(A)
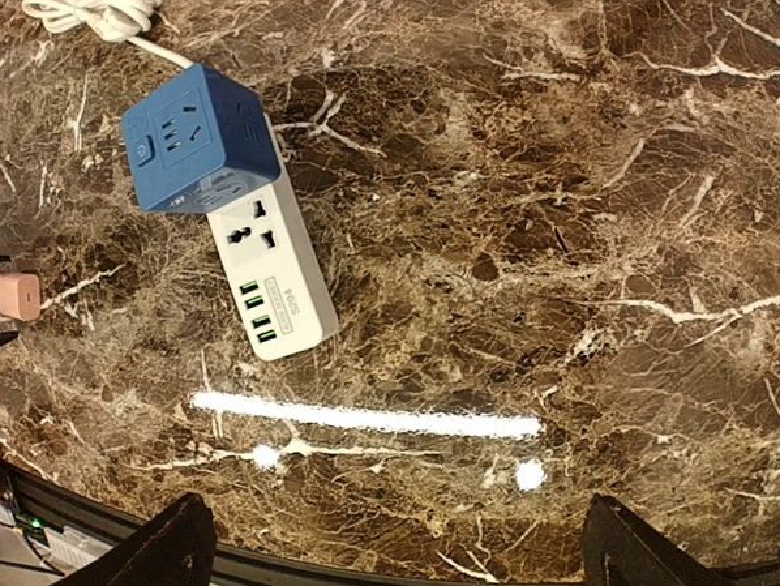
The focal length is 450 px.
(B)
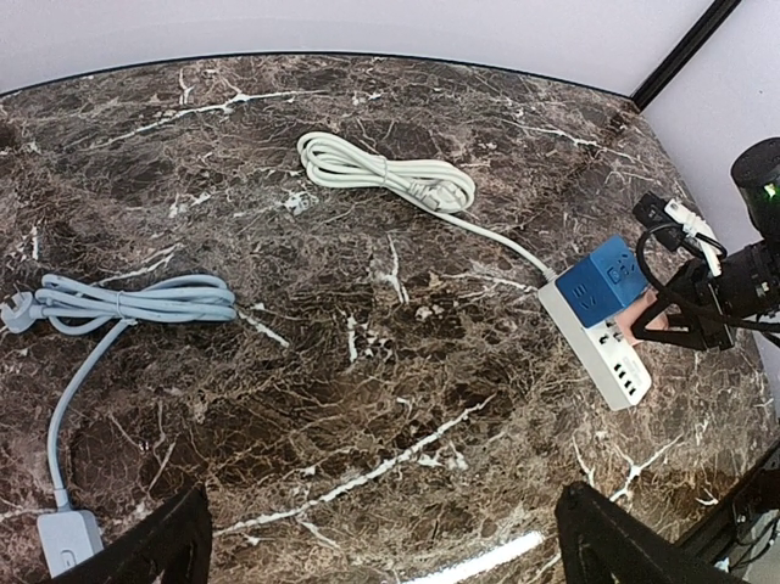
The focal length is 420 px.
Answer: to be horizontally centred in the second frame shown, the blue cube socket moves left.
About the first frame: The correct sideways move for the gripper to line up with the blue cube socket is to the left.
